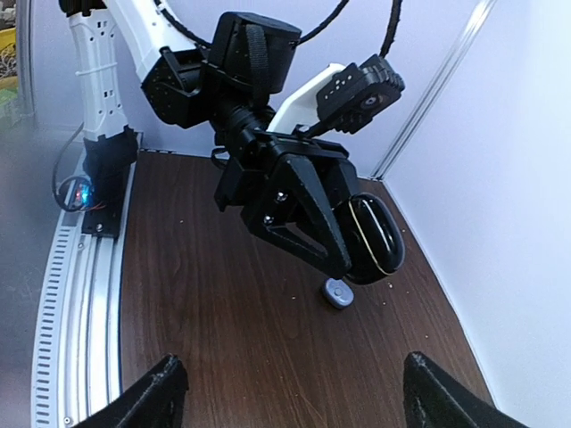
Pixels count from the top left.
How much distance separates the camera from the surface at (268, 76)?
A: 411 mm
B: 233 mm
Answer: B: 233 mm
Compare the depth of the surface at (448, 210) and the surface at (420, 383). Which is farther?
A: the surface at (420, 383)
B: the surface at (448, 210)
Answer: B: the surface at (448, 210)
What's the distance from my viewpoint to the surface at (500, 224)?
A: 76 mm
B: 296 mm
C: 583 mm
D: 150 mm
Answer: C: 583 mm
